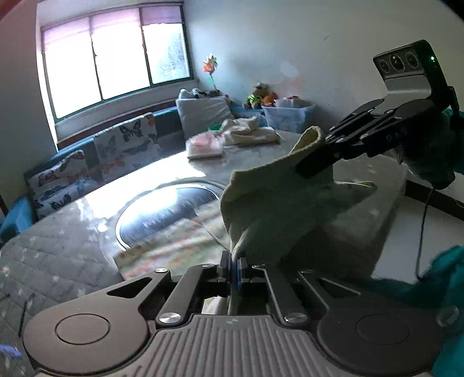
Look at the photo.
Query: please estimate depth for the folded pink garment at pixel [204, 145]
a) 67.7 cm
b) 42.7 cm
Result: a)
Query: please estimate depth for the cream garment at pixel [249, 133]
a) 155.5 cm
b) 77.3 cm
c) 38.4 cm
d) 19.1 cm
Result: b)
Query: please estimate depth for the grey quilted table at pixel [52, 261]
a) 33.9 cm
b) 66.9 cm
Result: a)
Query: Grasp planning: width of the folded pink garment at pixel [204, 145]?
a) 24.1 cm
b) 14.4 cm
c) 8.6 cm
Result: c)
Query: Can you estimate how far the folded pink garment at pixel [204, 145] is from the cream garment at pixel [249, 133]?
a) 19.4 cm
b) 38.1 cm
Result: a)
